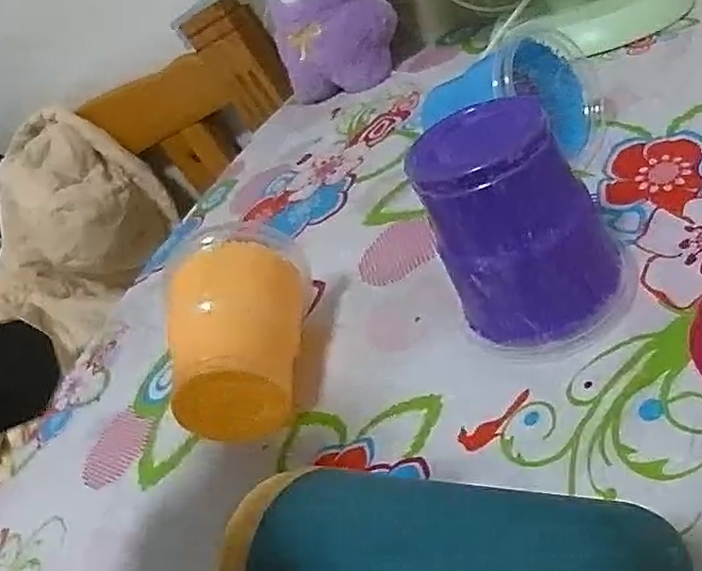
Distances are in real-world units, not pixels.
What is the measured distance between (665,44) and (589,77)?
64mm

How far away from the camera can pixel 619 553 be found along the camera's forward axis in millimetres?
105

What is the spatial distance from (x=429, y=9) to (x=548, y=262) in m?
0.521

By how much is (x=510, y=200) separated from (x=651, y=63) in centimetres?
25.5

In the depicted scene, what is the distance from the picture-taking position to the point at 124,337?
474 millimetres

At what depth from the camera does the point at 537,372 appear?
0.233 meters

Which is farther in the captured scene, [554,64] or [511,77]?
[554,64]

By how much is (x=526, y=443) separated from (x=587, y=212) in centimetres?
8.5

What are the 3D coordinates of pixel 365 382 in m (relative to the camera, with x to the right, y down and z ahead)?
(0.006, 0.042, 0.282)

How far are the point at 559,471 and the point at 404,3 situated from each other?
1.924 feet

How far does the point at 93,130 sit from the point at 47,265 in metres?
0.205

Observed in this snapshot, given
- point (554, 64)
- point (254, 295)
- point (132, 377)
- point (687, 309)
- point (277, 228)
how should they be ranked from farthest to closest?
point (277, 228), point (132, 377), point (554, 64), point (254, 295), point (687, 309)

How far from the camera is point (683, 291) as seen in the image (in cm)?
22.5

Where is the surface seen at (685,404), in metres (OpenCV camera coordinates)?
(0.107, 0.035, 0.188)

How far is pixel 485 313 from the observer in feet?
0.798

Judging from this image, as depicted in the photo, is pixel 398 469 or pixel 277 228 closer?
pixel 398 469

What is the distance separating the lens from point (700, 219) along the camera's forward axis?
0.822 feet

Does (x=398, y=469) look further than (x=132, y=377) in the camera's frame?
No

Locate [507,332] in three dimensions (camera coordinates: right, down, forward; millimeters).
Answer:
(59, 17, 241)

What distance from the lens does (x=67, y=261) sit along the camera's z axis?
810mm

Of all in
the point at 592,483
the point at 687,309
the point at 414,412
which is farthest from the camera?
the point at 414,412

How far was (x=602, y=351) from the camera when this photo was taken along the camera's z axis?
8.85 inches

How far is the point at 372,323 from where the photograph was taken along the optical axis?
311mm
